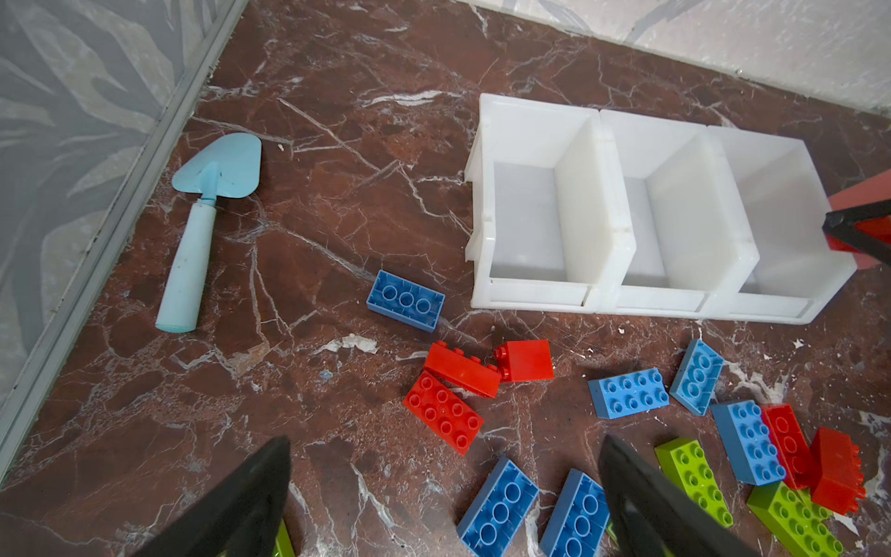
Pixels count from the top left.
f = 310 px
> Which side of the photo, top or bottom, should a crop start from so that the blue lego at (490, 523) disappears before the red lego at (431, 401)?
bottom
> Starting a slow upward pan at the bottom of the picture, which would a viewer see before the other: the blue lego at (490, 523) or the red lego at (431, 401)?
the blue lego
